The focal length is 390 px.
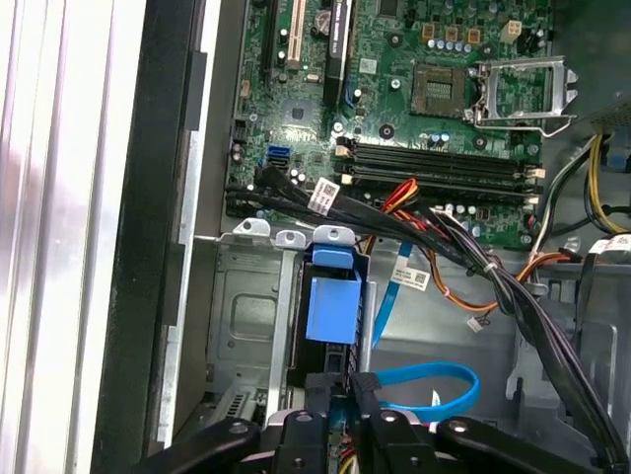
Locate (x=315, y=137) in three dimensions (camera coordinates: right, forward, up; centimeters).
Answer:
(0.2, 30.7, 8.1)

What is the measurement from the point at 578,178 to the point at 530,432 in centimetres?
20.4

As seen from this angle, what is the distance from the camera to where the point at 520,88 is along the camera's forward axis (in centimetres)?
31.3

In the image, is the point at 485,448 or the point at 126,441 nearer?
the point at 485,448

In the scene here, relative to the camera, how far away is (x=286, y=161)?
302 mm

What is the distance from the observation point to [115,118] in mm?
323

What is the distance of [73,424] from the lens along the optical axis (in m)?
0.32

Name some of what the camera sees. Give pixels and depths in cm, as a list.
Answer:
- disk (332,307): 16.3 cm

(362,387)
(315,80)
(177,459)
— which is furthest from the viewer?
(315,80)

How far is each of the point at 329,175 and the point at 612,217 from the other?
0.778 ft

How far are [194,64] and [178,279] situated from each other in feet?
0.28

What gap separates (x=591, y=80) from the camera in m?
0.27

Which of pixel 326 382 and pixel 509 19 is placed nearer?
pixel 326 382

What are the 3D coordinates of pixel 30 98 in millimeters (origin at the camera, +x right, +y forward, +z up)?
(-235, 322, 119)

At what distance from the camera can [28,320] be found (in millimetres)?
317

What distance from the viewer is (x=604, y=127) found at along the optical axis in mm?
289

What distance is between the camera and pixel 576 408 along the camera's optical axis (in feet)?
0.64

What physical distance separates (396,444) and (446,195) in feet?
0.75
